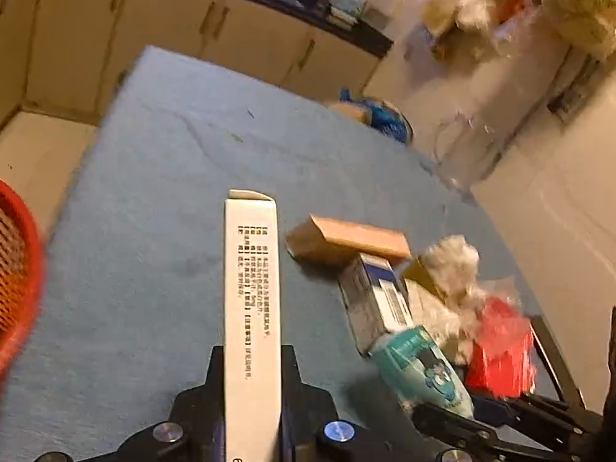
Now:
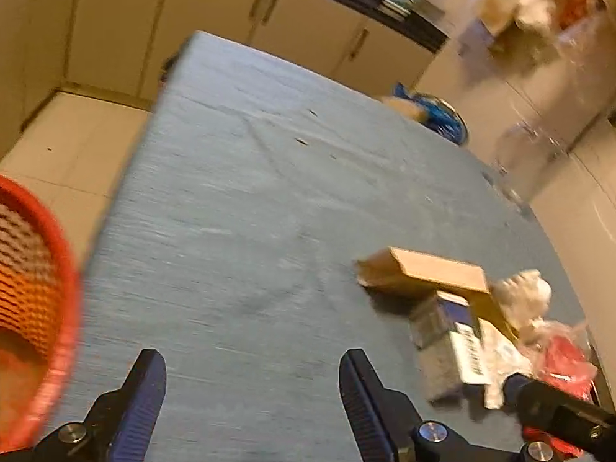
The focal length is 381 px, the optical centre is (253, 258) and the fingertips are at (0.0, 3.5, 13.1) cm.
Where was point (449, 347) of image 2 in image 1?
[372, 302]
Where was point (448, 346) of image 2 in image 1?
[371, 301]
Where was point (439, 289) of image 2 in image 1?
[361, 252]
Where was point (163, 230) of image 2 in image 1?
[111, 213]
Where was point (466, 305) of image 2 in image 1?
[390, 268]
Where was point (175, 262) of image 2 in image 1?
[122, 235]
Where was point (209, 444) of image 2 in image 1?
[145, 399]
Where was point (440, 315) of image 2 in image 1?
[363, 275]
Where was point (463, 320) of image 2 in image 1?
[386, 278]
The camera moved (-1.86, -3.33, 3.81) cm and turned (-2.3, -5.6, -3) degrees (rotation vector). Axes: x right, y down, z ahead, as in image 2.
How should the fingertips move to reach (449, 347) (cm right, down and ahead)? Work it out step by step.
Match in image 1: (372, 302)
Lens distortion: too large to triangulate
Depth by eye ~ 23.0 cm
Right of the camera ~ 13.3 cm
Down from the camera ~ 6.1 cm
From the fingertips = (right, down, depth) - fingertips = (13.3, 6.1, 23.0) - (0.0, 3.5, 13.1) = (13.3, 2.6, 9.9) cm
Would the fingertips close on that exact spot? no
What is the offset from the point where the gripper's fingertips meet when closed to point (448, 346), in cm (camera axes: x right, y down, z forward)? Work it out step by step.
Match in image 1: (371, 301)
Lens distortion: too large to triangulate
Depth by eye ~ 23.1 cm
Right of the camera ~ 13.3 cm
Down from the camera ~ 6.0 cm
From the fingertips = (right, down, depth) - fingertips = (13.3, 6.0, 23.1) - (0.0, 3.5, 13.1) = (13.3, 2.5, 10.0) cm
Would the fingertips close on that exact spot? no
